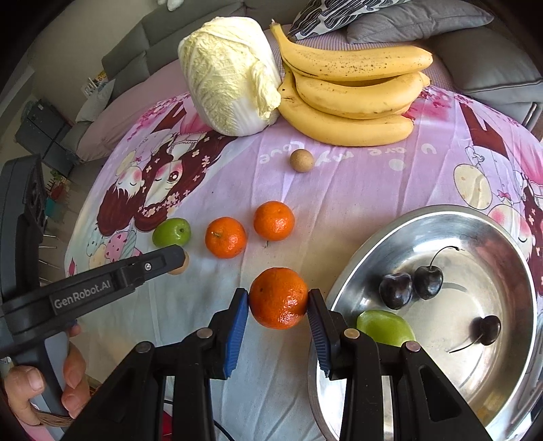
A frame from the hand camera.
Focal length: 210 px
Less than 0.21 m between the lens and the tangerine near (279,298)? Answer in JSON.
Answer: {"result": true}
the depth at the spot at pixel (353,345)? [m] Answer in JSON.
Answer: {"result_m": 0.068}
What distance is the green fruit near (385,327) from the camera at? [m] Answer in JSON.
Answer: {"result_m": 0.121}
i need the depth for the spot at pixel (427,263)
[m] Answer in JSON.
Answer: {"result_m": 0.147}
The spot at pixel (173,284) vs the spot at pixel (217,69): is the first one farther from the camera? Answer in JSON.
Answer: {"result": true}
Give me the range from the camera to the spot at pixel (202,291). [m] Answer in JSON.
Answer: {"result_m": 0.201}
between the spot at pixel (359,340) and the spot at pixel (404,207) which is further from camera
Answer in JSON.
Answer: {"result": "spot at pixel (404,207)"}
